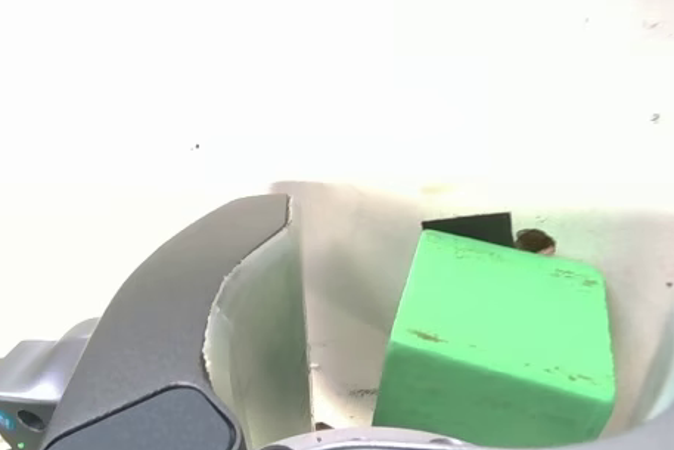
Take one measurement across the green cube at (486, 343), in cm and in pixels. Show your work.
True span ~ 4.0 cm
Endpoints: (394, 326), (613, 367)
Span in the image = sqrt((613 - 394)**2 + (367 - 326)**2) = 223 px
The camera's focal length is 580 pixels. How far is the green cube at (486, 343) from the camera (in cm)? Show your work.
Depth = focal length * true span / span in the image = 580 * 4.0 / 223 = 10.4 cm
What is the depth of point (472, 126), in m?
0.12
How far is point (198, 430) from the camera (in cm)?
6.8
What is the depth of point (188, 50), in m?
0.13
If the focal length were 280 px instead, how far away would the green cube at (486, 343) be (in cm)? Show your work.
Depth = focal length * true span / span in the image = 280 * 4.0 / 223 = 5.0 cm
